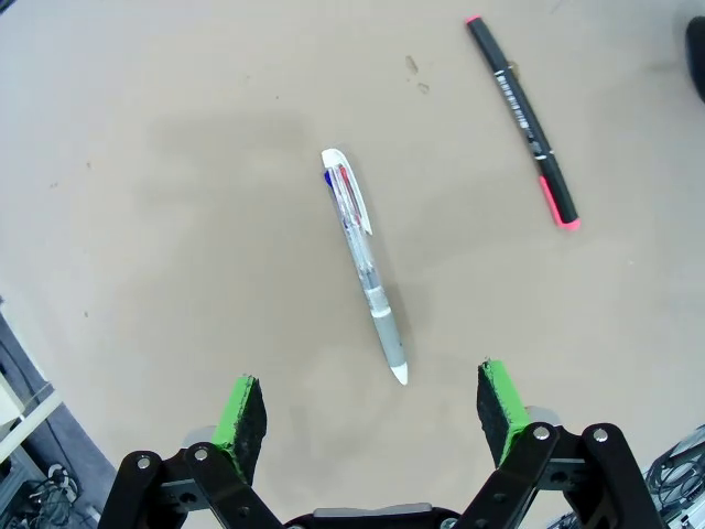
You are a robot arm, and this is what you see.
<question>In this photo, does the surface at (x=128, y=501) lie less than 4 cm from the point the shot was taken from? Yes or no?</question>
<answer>no</answer>
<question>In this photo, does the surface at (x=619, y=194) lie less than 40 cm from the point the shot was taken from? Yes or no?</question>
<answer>yes</answer>
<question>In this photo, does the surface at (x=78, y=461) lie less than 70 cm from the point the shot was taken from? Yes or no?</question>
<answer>no</answer>
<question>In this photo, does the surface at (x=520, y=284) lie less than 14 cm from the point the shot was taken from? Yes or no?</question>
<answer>no</answer>
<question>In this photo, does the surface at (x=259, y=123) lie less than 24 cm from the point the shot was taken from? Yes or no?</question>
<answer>yes</answer>
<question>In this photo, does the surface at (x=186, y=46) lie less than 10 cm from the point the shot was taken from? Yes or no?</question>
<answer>no</answer>
